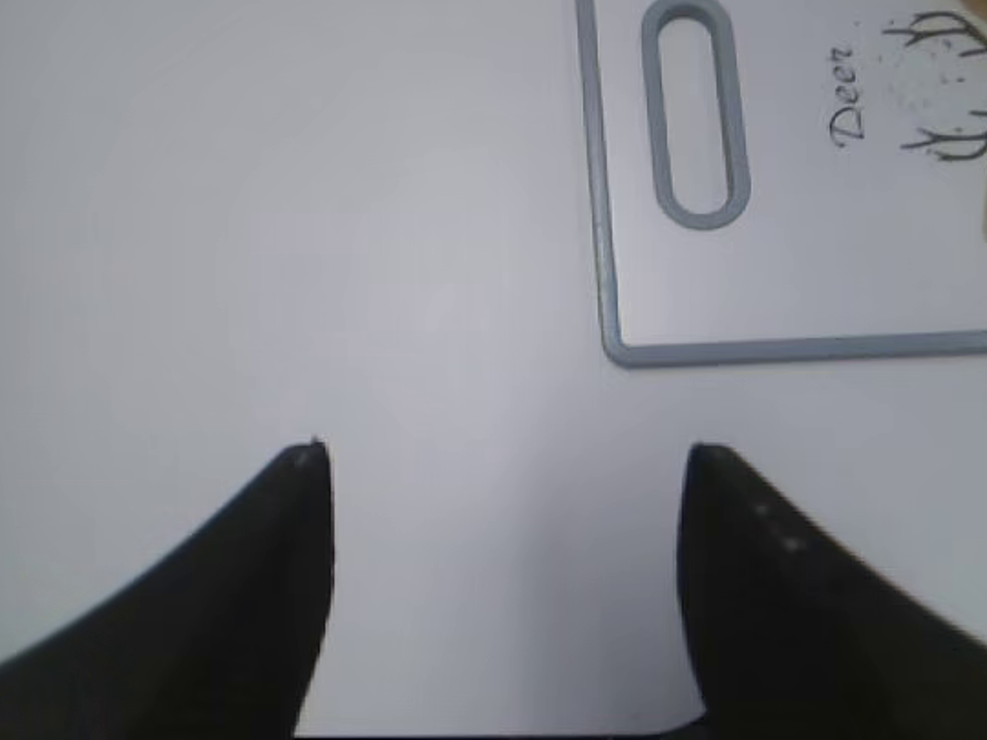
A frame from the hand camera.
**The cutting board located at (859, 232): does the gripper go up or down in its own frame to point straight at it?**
down

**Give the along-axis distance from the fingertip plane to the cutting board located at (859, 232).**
26.1 cm

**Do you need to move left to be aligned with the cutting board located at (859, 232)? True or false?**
false

